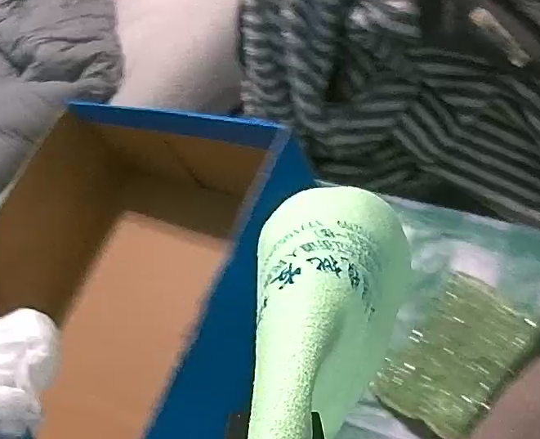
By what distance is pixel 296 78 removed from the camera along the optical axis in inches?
19.86

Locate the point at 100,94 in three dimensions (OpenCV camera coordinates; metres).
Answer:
(-0.338, -0.261, 0.961)

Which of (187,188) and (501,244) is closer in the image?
(501,244)

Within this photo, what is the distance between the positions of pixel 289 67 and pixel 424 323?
29.8cm

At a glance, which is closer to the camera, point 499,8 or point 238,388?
point 238,388

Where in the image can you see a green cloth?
(314, 361)

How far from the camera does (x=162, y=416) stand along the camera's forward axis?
23.9 centimetres

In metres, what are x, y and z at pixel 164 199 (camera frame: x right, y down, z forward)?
(-0.096, -0.019, 0.456)

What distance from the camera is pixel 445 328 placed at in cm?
30.7

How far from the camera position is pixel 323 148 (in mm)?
569

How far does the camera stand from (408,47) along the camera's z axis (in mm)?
482

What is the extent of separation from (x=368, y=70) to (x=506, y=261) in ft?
0.94

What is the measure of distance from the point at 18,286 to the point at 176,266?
0.14m

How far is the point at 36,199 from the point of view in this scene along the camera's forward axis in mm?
403

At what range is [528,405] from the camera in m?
0.23

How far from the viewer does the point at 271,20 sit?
0.48 metres

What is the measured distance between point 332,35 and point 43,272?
351 millimetres

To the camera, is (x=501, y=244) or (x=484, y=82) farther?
(x=484, y=82)
